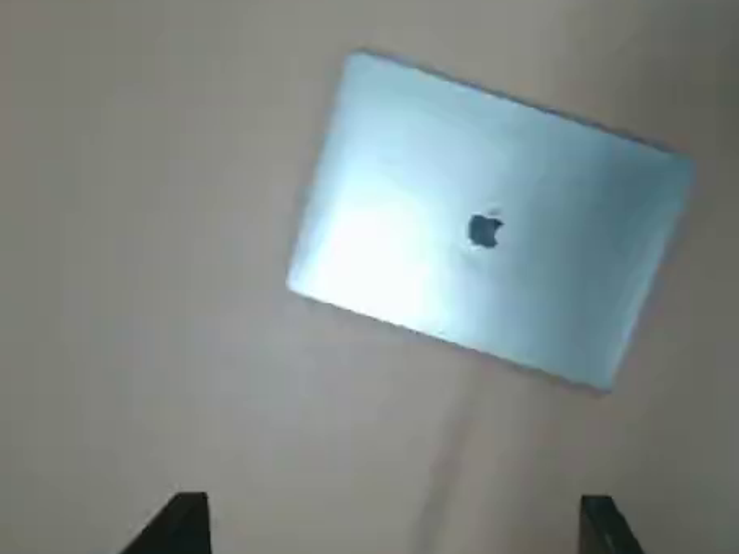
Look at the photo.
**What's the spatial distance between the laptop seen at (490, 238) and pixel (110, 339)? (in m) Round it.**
Roughly 0.36 metres.

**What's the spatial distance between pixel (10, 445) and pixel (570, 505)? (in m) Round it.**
Roughly 0.54 metres.

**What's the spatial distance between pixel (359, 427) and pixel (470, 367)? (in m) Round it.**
Roughly 0.12 metres.

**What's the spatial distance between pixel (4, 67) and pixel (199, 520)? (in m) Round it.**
Roughly 0.58 metres.

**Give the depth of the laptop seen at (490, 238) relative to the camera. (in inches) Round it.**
Roughly 21 inches.

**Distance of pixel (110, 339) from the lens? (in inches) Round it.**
Roughly 24 inches.

